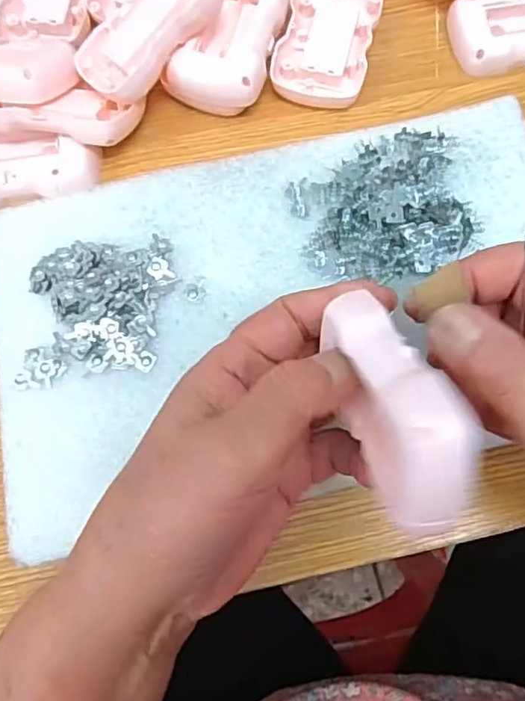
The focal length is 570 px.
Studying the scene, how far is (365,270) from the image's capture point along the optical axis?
293 millimetres

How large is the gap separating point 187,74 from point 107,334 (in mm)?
148

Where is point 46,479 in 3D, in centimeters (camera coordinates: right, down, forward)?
(-10.3, 6.1, 28.9)

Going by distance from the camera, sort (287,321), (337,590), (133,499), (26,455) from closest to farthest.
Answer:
1. (133,499)
2. (287,321)
3. (26,455)
4. (337,590)

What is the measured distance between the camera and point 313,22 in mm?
336

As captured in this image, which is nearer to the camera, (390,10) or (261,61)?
(261,61)

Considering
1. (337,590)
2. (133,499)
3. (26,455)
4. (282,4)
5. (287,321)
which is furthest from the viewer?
(337,590)

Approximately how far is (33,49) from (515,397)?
1.012ft

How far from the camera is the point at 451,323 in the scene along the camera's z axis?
0.607 feet

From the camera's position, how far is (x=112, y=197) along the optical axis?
320 millimetres

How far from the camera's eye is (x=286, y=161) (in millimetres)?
316

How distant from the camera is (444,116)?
31.5 cm

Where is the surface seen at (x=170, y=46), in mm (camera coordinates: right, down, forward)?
(-49, -163, 302)

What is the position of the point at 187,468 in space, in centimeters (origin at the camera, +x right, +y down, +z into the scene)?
(-2.4, 3.7, 18.8)

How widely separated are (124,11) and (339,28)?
12.5 cm

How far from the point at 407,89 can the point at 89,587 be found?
30.7cm

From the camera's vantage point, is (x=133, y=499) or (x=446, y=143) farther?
(x=446, y=143)

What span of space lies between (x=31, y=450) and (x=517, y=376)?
228 millimetres

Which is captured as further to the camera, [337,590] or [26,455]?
[337,590]

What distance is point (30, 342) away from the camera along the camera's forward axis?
0.305 metres

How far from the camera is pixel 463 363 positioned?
0.608 ft

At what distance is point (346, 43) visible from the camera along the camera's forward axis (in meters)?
0.331

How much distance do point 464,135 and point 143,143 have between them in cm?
18.7
